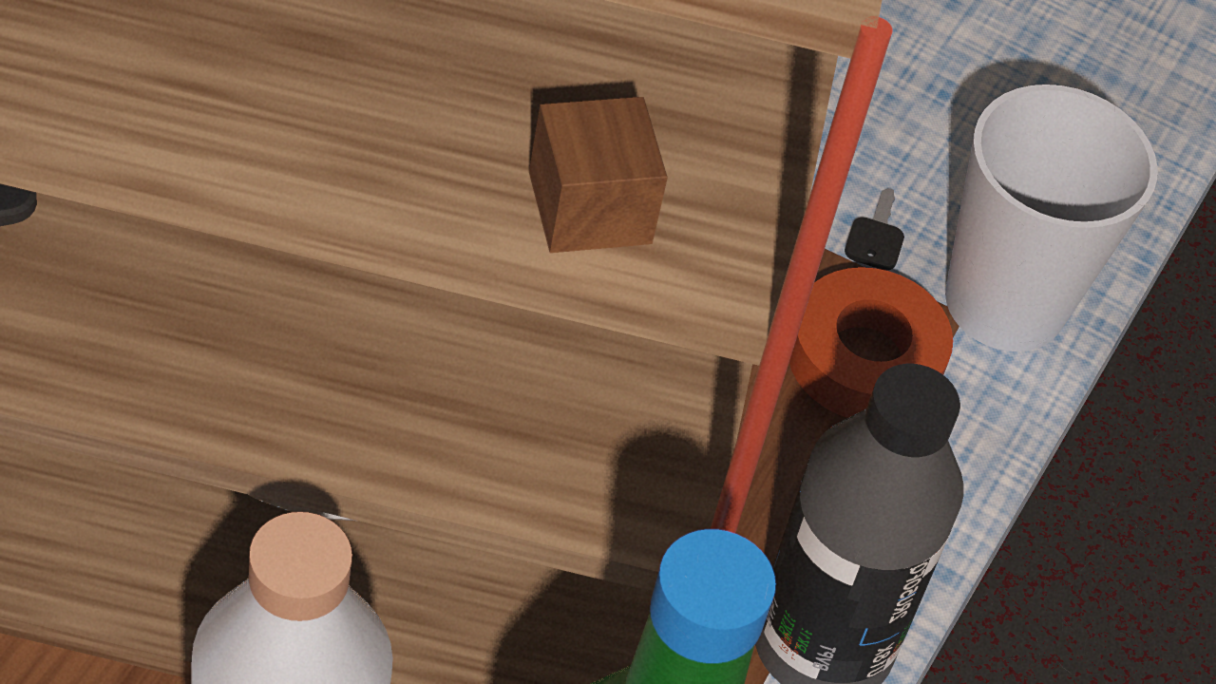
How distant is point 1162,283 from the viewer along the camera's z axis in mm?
2311

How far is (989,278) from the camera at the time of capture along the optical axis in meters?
1.102

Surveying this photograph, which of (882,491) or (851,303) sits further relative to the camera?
(851,303)

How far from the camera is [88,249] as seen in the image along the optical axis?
0.925 metres

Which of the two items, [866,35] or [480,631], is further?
[480,631]

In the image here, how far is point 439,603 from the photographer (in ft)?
3.319

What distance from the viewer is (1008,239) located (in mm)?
1075

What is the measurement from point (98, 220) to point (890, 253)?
373mm

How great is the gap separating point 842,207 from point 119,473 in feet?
1.117

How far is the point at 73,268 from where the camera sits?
0.919 meters

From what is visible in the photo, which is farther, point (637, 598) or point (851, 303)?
point (851, 303)

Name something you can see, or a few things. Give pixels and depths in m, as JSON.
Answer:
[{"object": "bottle", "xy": [865, 534], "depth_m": 0.934}]

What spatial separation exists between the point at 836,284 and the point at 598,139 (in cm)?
36.7

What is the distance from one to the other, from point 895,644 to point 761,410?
237mm

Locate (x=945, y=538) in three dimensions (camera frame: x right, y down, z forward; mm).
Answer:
(119, 69, 953)

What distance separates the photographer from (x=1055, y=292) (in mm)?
1097

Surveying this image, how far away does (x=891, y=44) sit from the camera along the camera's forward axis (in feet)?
4.058

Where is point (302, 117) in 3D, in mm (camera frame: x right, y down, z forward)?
(-91, -67, 800)
